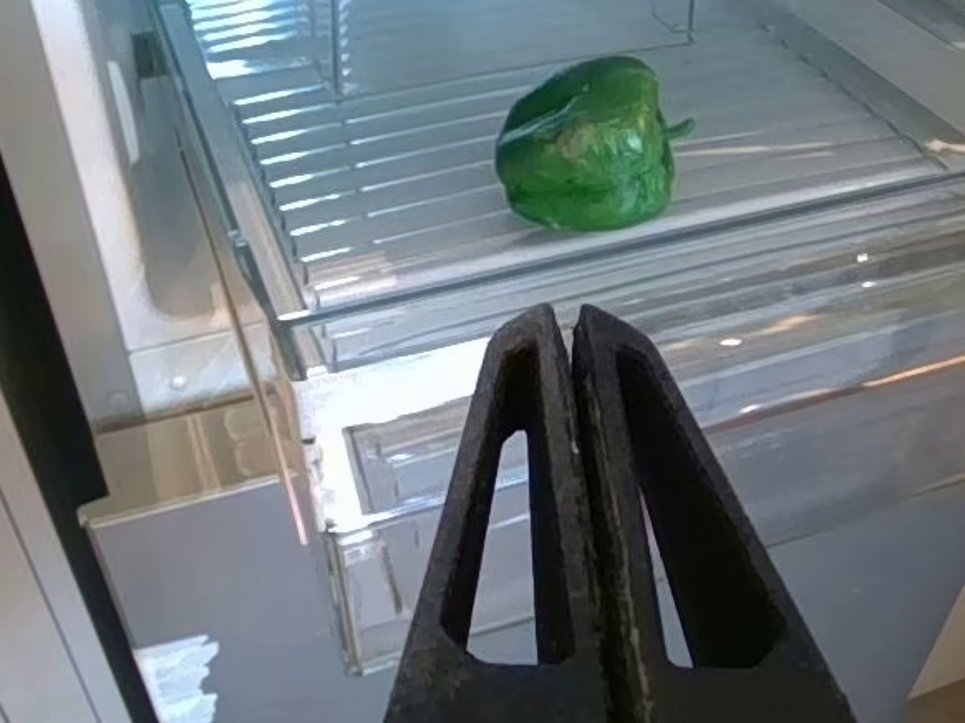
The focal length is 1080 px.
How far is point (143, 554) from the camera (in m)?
0.51
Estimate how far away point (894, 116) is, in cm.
64.5
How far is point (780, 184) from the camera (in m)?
0.61
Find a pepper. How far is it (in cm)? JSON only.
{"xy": [587, 136], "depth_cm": 50.5}
